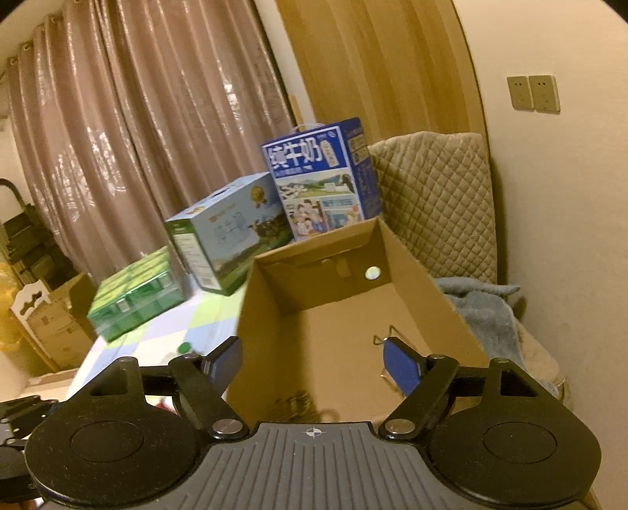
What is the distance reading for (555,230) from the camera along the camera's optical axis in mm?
569

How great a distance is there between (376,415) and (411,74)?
0.782 metres

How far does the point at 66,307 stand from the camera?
0.973 m

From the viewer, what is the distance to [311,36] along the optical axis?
0.556 m

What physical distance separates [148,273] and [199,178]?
0.997m

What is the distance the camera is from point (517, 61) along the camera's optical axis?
0.440 metres

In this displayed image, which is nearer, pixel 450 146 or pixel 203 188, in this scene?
pixel 450 146

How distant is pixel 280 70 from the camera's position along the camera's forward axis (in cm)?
120.9

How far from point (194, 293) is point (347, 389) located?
1.704 feet

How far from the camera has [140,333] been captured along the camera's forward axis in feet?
2.063

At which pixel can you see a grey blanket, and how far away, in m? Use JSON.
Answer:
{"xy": [482, 309], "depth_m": 0.665}

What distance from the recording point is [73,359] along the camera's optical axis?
1067 mm

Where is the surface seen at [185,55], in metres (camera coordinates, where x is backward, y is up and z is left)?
(-1.141, 1.150, 0.685)

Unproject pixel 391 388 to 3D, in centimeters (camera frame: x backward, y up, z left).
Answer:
(-33.5, -14.5, -9.6)

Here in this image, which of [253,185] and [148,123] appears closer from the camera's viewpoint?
[253,185]

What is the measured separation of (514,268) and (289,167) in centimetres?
77.5

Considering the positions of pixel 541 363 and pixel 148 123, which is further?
pixel 148 123

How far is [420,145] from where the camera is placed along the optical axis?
67.4 centimetres
